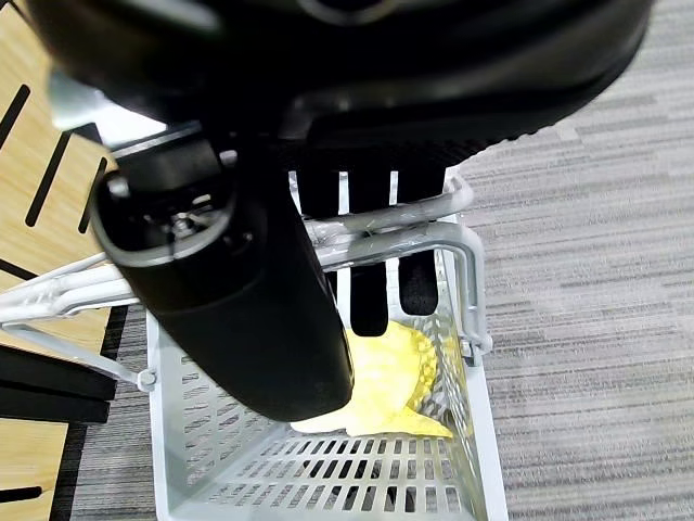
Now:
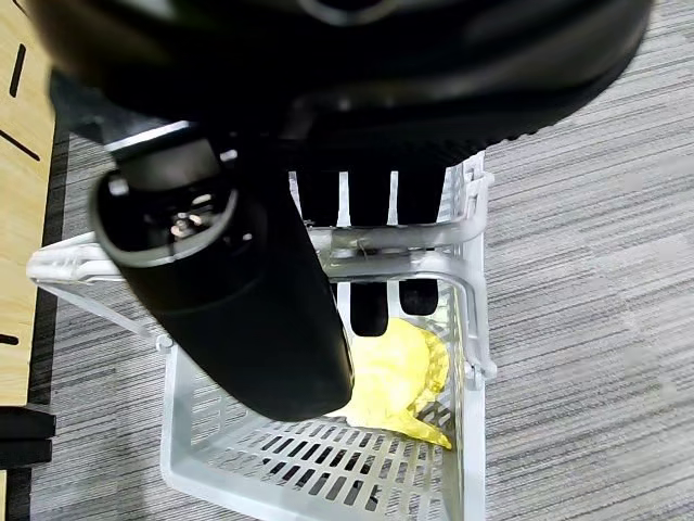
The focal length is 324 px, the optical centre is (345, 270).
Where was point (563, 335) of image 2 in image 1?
[646, 391]
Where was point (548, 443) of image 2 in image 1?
[614, 503]
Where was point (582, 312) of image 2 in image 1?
[671, 368]
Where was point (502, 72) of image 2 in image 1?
on the gripper
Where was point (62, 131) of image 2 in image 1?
hidden
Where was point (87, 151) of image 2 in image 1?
hidden
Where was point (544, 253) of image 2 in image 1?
[634, 298]
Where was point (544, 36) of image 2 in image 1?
on the gripper
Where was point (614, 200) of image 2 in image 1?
out of view
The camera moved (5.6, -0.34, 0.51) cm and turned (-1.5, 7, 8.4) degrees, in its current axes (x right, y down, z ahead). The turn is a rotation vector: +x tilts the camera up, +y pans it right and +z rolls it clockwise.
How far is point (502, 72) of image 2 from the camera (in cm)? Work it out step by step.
Match in image 1: it moves with the camera, so can't triangulate
Depth by eye ≈ 4.8 cm
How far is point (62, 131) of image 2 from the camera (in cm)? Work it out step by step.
Match in image 1: hidden, so can't triangulate
Depth by eye ≈ 94.6 cm
